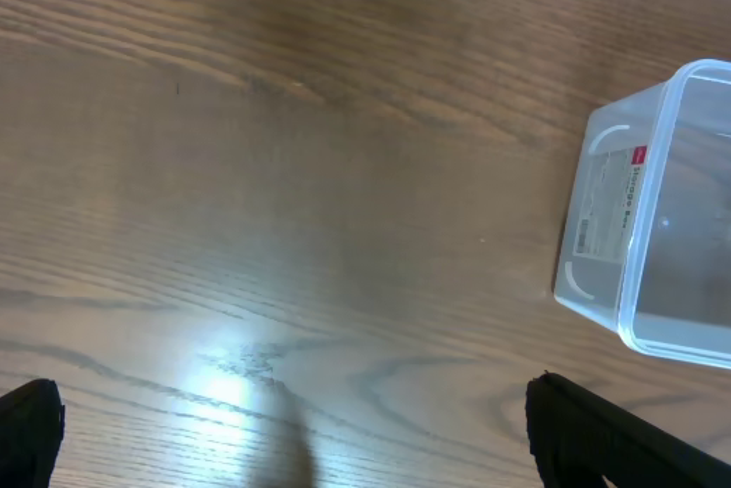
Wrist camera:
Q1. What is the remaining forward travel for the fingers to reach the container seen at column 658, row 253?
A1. roughly 26.8 cm

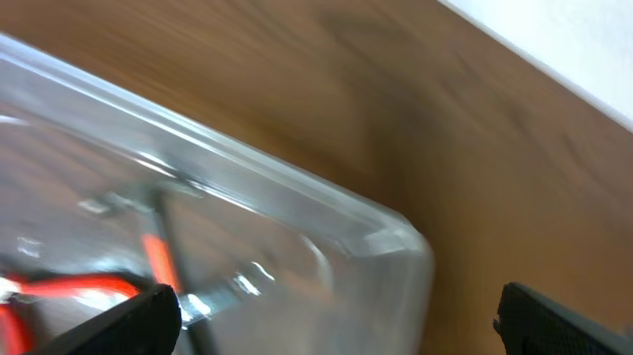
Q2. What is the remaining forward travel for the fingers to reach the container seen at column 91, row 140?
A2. roughly 16.1 cm

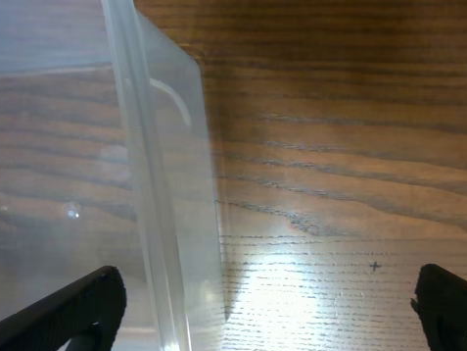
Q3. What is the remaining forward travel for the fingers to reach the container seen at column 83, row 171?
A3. roughly 9.7 cm

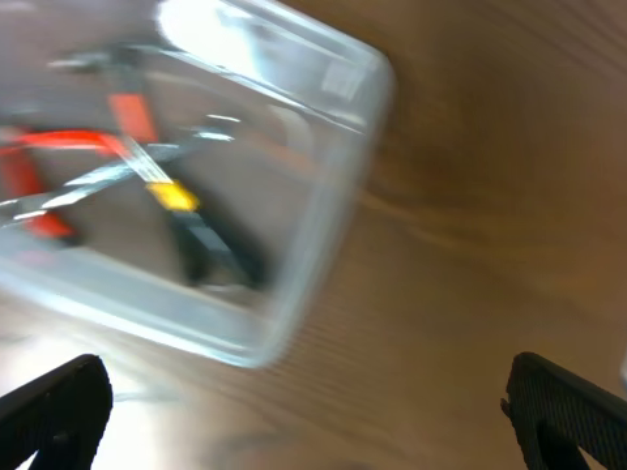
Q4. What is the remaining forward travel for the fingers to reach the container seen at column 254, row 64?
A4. roughly 27.2 cm

